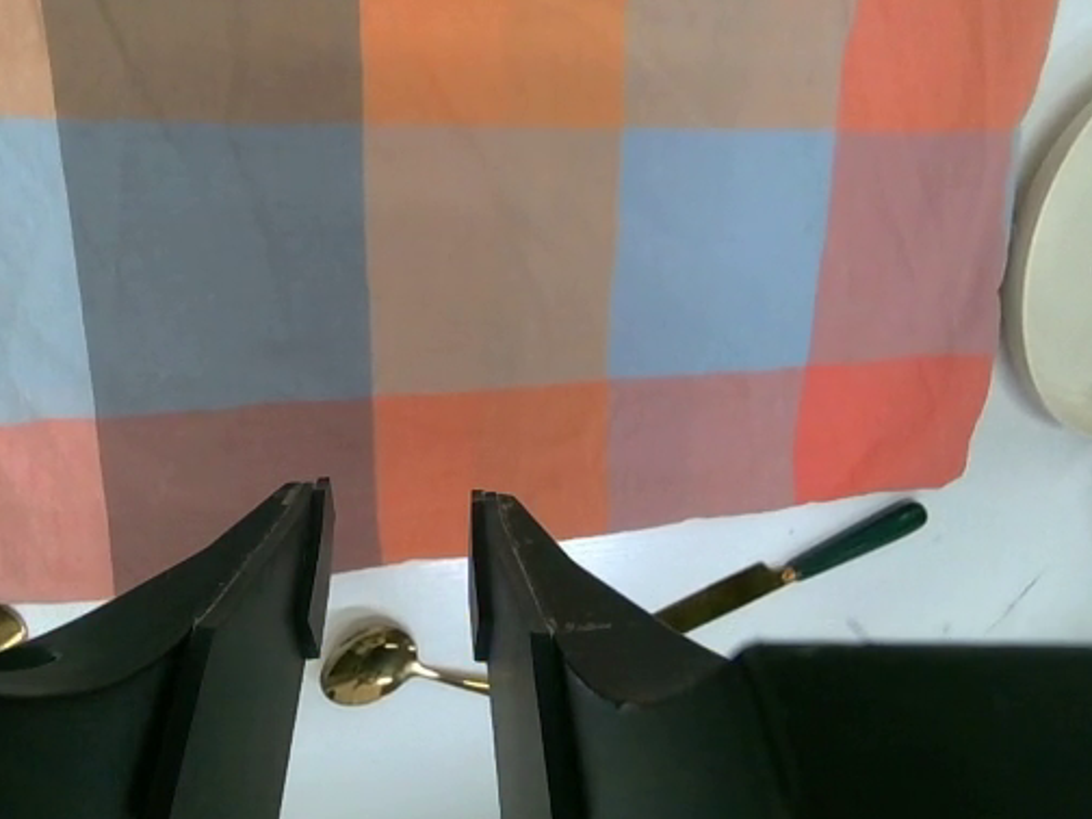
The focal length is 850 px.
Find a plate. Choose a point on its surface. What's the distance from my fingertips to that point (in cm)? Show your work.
Where the fingertips would meet: pixel (394, 508), depth ~ 14.9 cm
Plate: pixel (1062, 295), depth ~ 43.3 cm
Forward = object depth - fingertip depth = 43.3 - 14.9 = 28.4 cm
Right of the fingertips ~ 33.2 cm
Down from the fingertips ~ -7.7 cm
Total distance = sqrt(forward**2 + right**2 + down**2) = sqrt(28.4**2 + 33.2**2 + (-7.7)**2) = 44.4 cm
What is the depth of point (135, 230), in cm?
28.7
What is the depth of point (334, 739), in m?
0.378
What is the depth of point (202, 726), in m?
0.082
